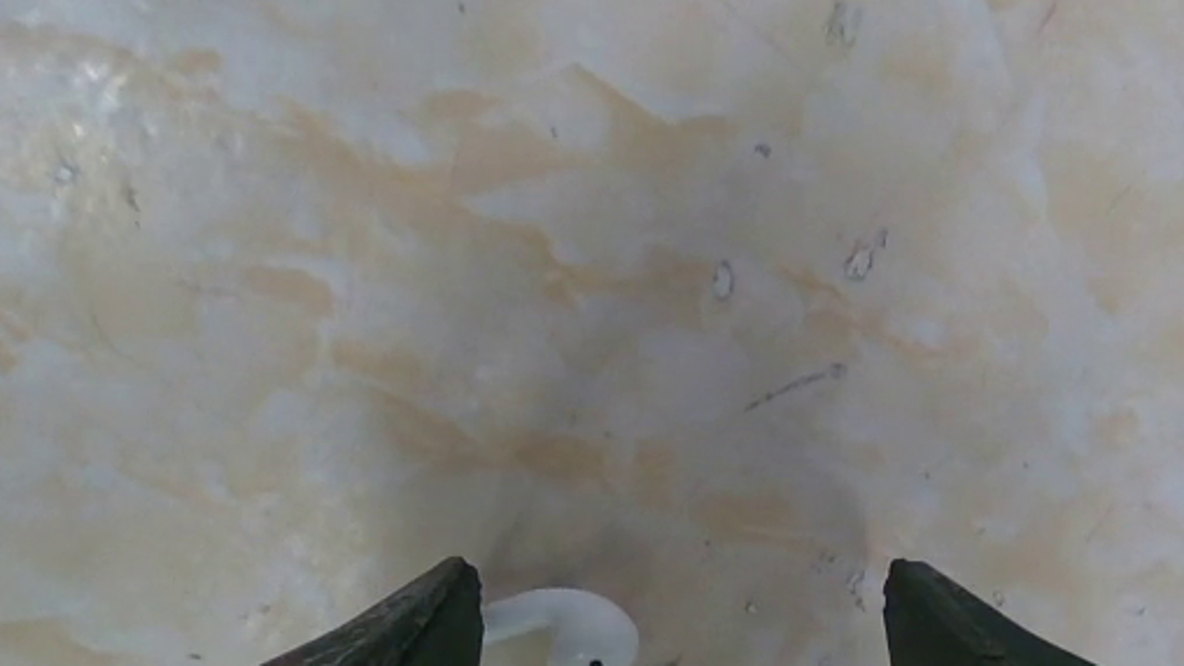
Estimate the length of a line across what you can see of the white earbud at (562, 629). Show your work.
Real size ≈ 2.5 cm
Endpoints: (500, 599), (632, 663)
Size in the image = √((632 − 500)² + (663 − 599)²) = 147 px
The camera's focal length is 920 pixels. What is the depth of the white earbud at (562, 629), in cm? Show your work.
Depth = focal length × real size / size in the image = 920 × 2.5 / 147 = 15.6 cm
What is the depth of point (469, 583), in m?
0.140
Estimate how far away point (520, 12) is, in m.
0.144
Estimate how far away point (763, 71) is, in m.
0.151
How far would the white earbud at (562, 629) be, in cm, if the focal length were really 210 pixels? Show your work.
Depth = focal length × real size / size in the image = 210 × 2.5 / 147 = 3.6 cm
